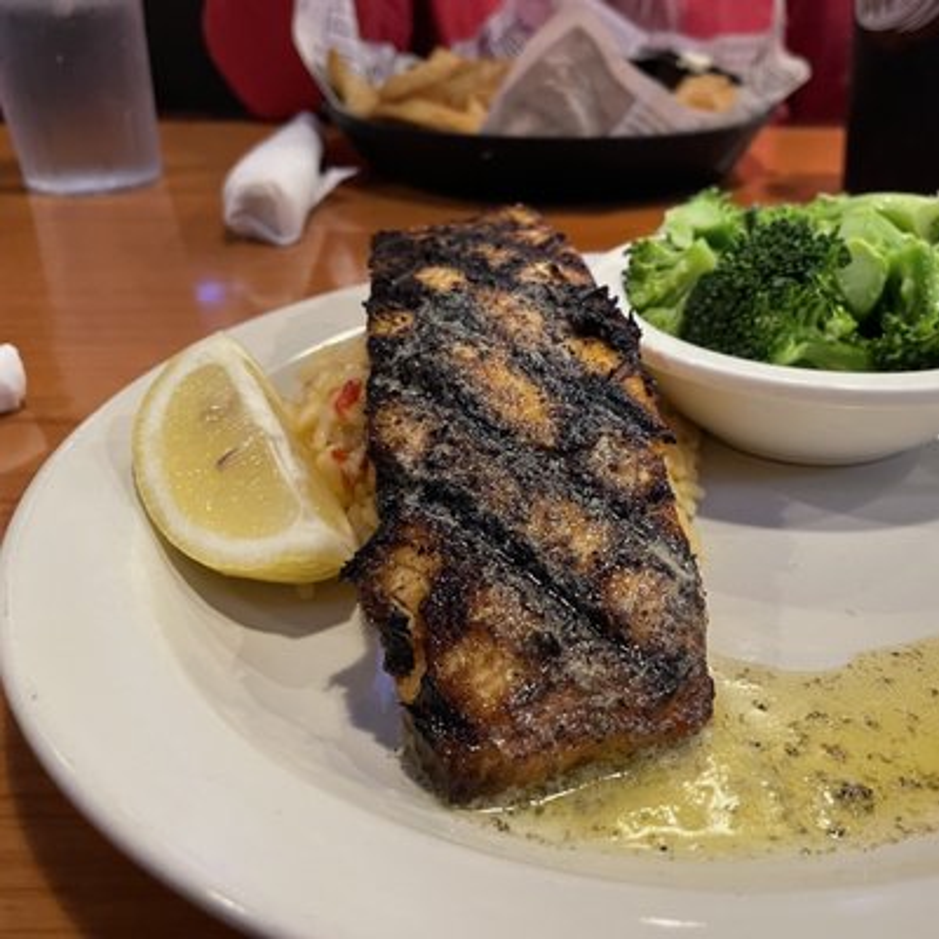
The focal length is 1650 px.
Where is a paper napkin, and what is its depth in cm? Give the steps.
Position in the image: (280, 184)
Edges: (240, 233), (318, 132)
Span in the image = sqrt((318 - 240)^2 + (233 - 132)^2) = 128 px
Real span: about 4.7 cm
Depth = focal length * real span / span in the image = 1650 * 4.7 / 128 = 60.6 cm
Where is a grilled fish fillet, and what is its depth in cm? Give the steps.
Position in the image: (519, 512)
Edges: (473, 221), (562, 771)
Span in the image = sqrt((562 - 473)^2 + (771 - 221)^2) = 557 px
Real span: about 12.4 cm
Depth = focal length * real span / span in the image = 1650 * 12.4 / 557 = 36.7 cm
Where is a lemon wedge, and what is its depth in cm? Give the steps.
Position in the image: (233, 470)
Edges: (165, 367), (306, 583)
Span in the image = sqrt((306 - 165)^2 + (583 - 367)^2) = 258 px
Real span: about 6.2 cm
Depth = focal length * real span / span in the image = 1650 * 6.2 / 258 = 39.7 cm
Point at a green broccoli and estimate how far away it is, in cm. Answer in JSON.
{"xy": [836, 280], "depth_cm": 45.5}
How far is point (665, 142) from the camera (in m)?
0.628
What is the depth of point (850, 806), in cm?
34.8
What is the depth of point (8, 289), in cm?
55.4
